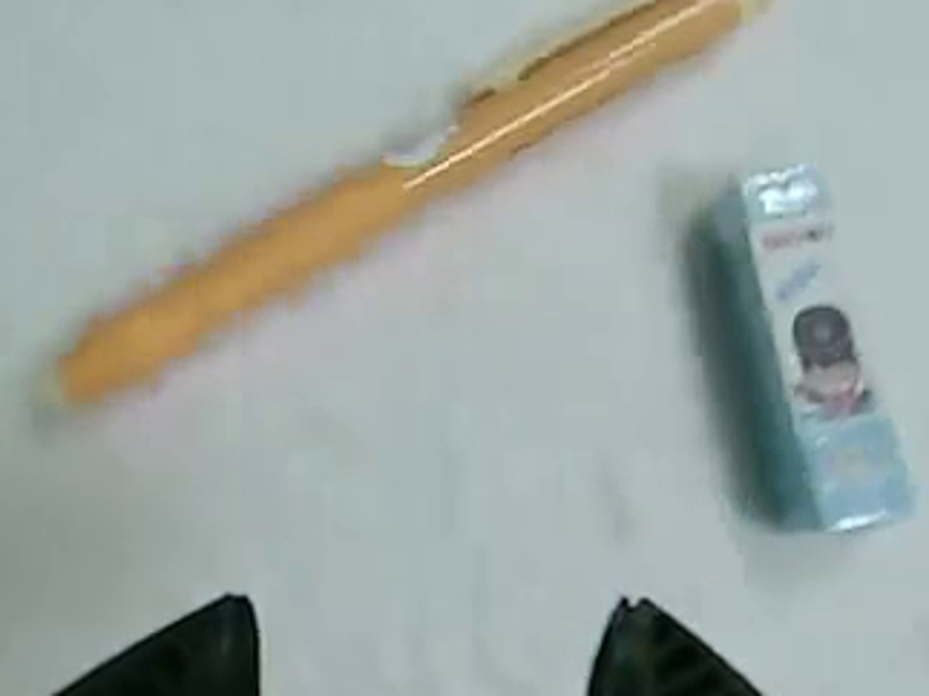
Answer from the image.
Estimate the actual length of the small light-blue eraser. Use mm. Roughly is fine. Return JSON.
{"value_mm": 61}
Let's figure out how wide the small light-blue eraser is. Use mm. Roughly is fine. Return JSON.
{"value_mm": 19}
